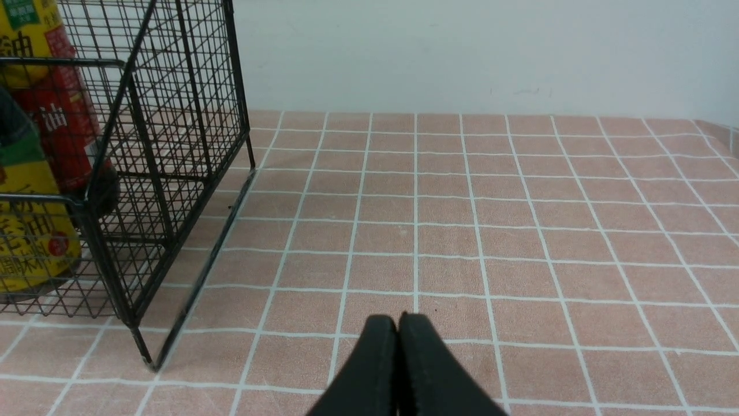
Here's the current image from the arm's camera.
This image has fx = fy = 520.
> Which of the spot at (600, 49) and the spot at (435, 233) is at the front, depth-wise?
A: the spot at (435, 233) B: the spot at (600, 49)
A
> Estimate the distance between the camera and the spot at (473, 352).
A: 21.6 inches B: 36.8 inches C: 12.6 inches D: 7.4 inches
C
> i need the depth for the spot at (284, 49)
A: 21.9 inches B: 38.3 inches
A
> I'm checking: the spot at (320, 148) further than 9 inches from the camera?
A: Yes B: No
A
